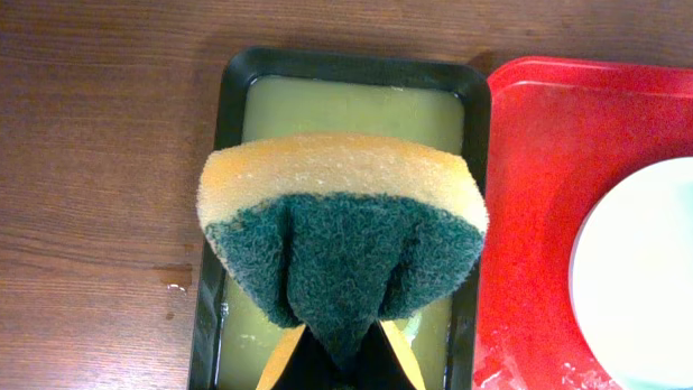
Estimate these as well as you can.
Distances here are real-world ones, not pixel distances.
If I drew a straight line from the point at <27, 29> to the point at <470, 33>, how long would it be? ~37 cm
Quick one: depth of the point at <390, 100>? I'd estimate 29 cm.
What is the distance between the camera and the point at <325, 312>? Its depth is about 7 cm.
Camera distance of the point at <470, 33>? Approximately 30 cm.
